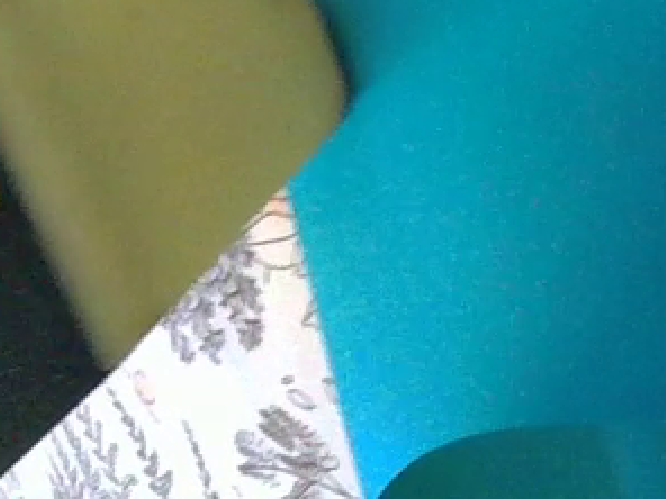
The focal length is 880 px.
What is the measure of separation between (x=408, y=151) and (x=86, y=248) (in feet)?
0.118

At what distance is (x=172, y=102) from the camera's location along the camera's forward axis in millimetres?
79

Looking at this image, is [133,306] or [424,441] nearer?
[133,306]

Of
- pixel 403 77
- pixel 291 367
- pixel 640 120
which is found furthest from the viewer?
pixel 291 367

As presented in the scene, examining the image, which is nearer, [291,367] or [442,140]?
[442,140]

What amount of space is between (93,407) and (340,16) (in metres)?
0.147

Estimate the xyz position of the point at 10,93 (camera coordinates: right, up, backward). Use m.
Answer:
(-0.025, 0.012, -0.070)

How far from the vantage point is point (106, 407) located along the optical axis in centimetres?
20.5

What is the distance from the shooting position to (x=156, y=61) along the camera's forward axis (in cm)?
7.8

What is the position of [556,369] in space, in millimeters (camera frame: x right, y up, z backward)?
(22, -12, -85)

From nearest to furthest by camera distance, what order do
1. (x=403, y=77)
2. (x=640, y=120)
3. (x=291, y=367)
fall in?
(x=640, y=120)
(x=403, y=77)
(x=291, y=367)

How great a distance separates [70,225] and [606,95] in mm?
45

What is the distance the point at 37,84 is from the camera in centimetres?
7.0

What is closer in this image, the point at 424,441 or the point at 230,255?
the point at 424,441

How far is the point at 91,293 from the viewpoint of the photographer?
0.073m

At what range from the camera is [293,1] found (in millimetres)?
91

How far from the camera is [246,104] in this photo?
8.5cm

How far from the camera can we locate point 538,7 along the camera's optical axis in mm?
74

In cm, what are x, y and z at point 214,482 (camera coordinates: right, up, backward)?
(-2.3, -4.4, -16.6)

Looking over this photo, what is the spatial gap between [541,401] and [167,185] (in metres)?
0.043

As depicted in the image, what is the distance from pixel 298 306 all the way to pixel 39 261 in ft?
0.172

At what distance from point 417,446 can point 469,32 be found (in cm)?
5.2

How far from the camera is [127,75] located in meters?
0.076
